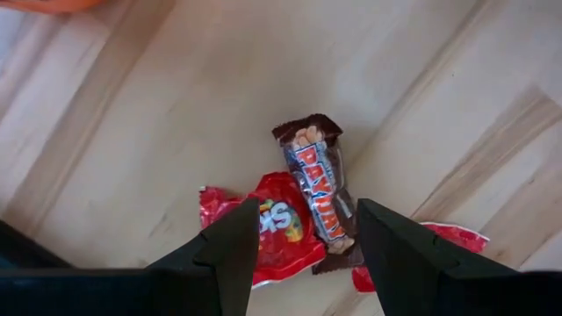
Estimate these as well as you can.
The dark brown candy bar @ (307, 135): nearer than 3 centimeters to the end effector's fingertips?
No
What's the along-axis gap between the gripper tips and the red candy @ (291, 250) in cm? Roughly is fine.
4
How far up or down in the gripper frame must the TCP shift to be aligned with the red candy @ (291, 250) in cm? Roughly is fine. Positive means up.
-5
